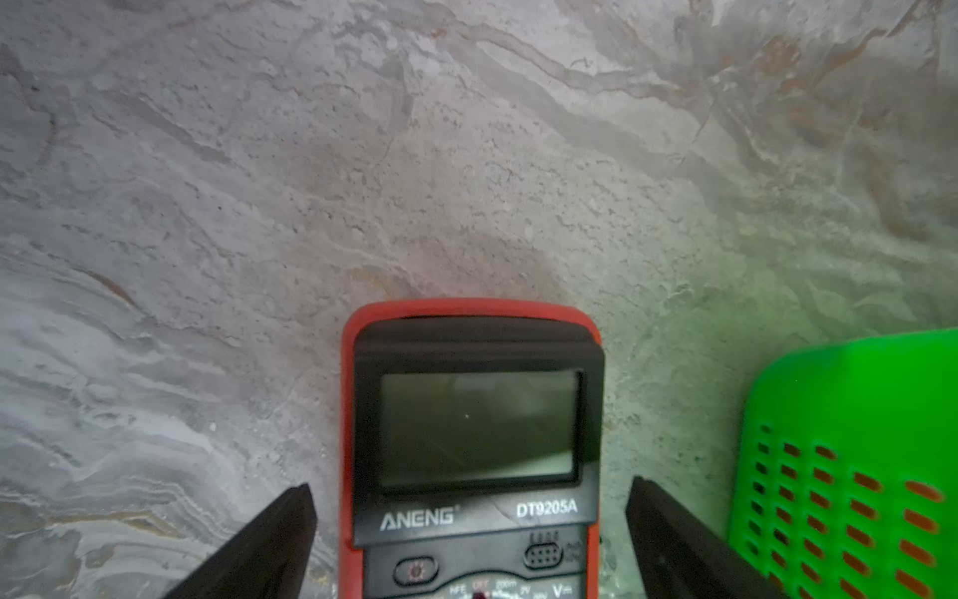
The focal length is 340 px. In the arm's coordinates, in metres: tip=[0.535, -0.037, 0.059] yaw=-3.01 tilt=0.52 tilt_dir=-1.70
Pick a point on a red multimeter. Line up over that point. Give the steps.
Red multimeter: at (473, 431)
Spot straight below the gripper: (467, 484)
Offset right in the image: about 0.002 m
Offset up in the image: about 0.015 m
Image right, in the arm's axes = (cos(yaw), sin(yaw)) = (cos(-3.01), sin(-3.01)) = (-0.991, -0.131)
Image up, in the arm's axes = (-sin(yaw), cos(yaw)) = (0.131, -0.991)
Move = offset right * image right + offset up * image up = 0.002 * (-0.991, -0.131) + 0.015 * (0.131, -0.991) = (0.000, -0.015) m
Goal = tip + move = (0.535, -0.037) + (0.000, -0.015) = (0.535, -0.052) m
Length of the move = sqrt(0.000^2 + (-0.015)^2) = 0.015 m
Already lined up (within 0.02 m)? 0.015 < 0.02, so yes
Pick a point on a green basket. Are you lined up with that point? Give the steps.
Green basket: at (855, 394)
Spot straight below the gripper: (467, 484)
Offset right in the image: about 0.121 m
Offset up in the image: about 0.025 m
Image right, in the arm's axes = (cos(yaw), sin(yaw)) = (cos(-3.01), sin(-3.01)) = (-0.991, -0.131)
Image up, in the arm's axes = (-sin(yaw), cos(yaw)) = (0.131, -0.991)
Move = offset right * image right + offset up * image up = 0.121 * (-0.991, -0.131) + 0.025 * (0.131, -0.991) = (-0.117, -0.041) m
Goal = tip + move = (0.535, -0.037) + (-0.117, -0.041) = (0.418, -0.078) m
Length of the move = sqrt((-0.117)^2 + (-0.041)^2) = 0.124 m
Lined up (within 0.02 m)? 0.124 >= 0.02, so no
